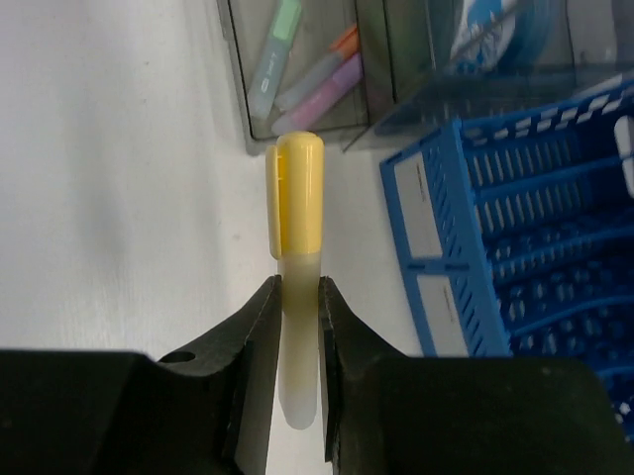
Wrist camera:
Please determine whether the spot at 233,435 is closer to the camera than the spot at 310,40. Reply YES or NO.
YES.
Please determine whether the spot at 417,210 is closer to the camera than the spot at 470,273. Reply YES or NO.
NO.
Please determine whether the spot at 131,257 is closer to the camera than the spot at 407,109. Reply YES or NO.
NO.
